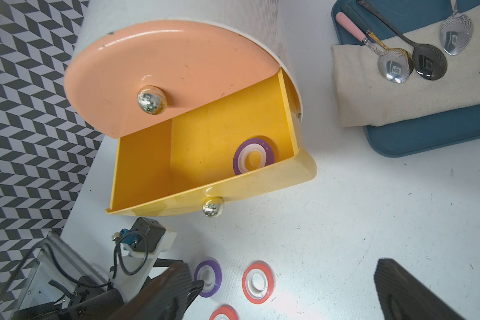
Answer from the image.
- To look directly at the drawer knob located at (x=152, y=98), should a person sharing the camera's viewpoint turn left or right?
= left
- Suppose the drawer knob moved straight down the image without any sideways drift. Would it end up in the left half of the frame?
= yes
